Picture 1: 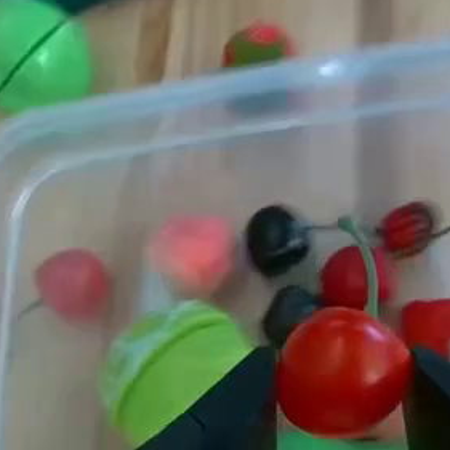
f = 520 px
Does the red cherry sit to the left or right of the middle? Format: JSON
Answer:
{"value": "left"}
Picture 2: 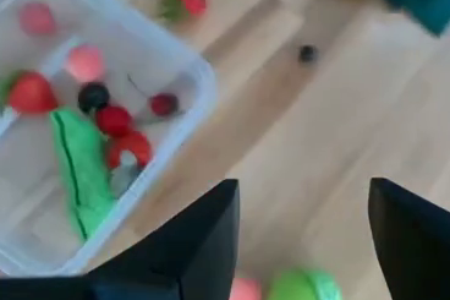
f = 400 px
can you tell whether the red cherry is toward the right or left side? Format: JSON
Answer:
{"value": "left"}
